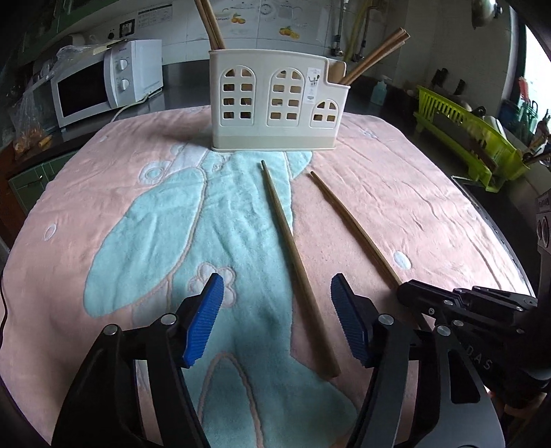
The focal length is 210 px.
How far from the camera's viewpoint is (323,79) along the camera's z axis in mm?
229

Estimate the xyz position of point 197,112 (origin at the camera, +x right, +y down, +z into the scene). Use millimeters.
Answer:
(-179, -246, 407)

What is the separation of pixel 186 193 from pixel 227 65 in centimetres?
16.1

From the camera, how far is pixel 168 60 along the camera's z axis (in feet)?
2.223

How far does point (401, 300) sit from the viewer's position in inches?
5.59

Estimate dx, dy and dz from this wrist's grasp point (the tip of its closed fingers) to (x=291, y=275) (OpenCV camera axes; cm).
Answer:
(1.1, 0.6, 3.0)

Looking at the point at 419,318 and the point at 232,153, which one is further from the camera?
the point at 232,153

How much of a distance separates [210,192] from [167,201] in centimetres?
4.8

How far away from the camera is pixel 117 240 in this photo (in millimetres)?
159

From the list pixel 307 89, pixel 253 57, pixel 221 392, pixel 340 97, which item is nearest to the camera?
pixel 221 392

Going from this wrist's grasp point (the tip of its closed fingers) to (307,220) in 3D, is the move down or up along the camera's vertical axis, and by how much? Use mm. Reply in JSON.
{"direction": "up", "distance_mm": 37}

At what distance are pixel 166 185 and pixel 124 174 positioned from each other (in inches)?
3.34

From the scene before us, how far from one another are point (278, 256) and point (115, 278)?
14.2 centimetres

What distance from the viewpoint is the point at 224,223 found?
0.616 ft

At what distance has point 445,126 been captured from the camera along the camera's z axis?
48.5 cm

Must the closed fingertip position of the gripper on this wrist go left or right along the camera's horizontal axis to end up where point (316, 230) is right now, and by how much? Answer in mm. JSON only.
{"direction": "right", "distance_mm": 37}

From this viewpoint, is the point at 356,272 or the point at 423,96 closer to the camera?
the point at 356,272

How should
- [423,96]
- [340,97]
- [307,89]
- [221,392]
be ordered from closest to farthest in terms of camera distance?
[221,392], [307,89], [340,97], [423,96]

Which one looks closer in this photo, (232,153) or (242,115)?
(242,115)

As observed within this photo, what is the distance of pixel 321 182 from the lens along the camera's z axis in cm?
24.5

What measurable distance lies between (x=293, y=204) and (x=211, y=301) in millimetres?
143

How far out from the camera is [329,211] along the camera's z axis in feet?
0.708

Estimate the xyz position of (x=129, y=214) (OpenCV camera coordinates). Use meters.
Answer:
(-0.154, -0.009, 0.182)

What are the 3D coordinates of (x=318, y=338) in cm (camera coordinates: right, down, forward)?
(2.7, 7.9, 12.8)

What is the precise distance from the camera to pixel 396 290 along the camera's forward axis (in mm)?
156

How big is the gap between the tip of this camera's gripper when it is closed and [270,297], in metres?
0.025

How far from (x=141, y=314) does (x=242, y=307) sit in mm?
77
